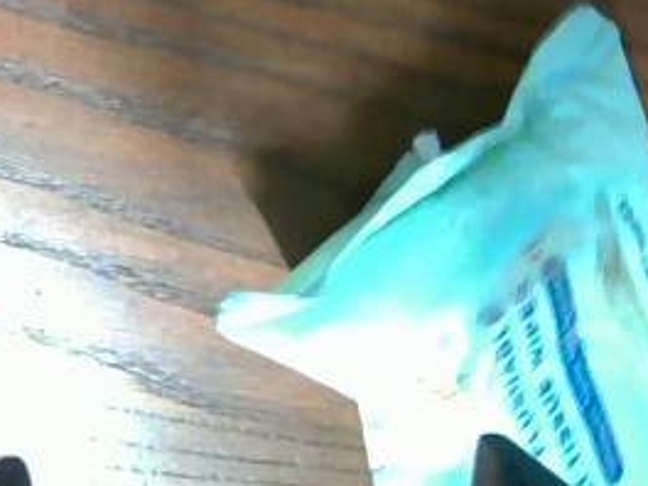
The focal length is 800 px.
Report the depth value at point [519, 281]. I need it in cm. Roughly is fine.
About 13 cm
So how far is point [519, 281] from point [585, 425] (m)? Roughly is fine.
About 0.03 m
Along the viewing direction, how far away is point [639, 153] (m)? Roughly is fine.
About 0.15 m
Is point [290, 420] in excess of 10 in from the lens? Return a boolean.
False
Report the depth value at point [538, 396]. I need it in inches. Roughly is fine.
About 5 in
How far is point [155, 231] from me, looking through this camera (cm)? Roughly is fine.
About 15 cm
